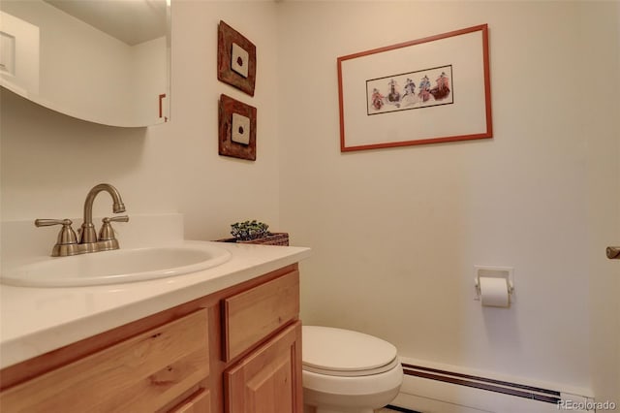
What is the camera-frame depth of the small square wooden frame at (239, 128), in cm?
136.7
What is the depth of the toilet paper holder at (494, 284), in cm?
130.3
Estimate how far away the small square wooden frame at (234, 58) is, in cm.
138.2
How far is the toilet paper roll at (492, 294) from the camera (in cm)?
124.5
